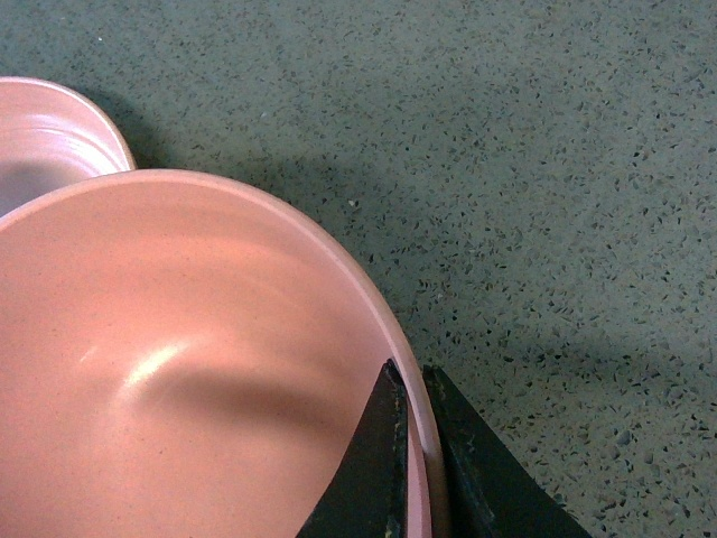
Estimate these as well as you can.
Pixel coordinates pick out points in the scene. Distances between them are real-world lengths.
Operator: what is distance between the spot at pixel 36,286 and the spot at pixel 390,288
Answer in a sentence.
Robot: The vector from the spot at pixel 36,286 to the spot at pixel 390,288 has a length of 11.3 cm.
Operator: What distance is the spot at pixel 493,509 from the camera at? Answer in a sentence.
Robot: The spot at pixel 493,509 is at a depth of 6.1 cm.
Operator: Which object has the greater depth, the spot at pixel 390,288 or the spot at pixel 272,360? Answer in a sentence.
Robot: From the camera's viewpoint, the farther of the spot at pixel 390,288 and the spot at pixel 272,360 is the spot at pixel 390,288.
